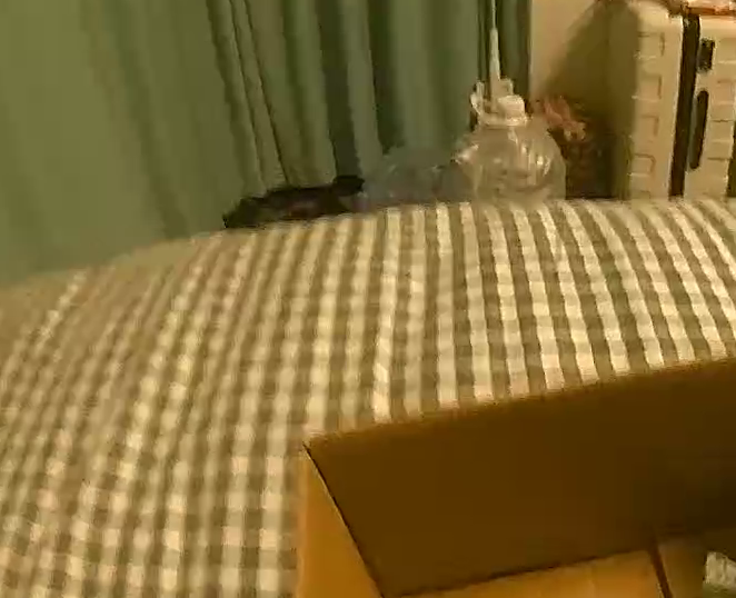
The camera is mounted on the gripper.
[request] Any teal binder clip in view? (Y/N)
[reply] N.
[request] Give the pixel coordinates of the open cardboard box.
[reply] <560, 469>
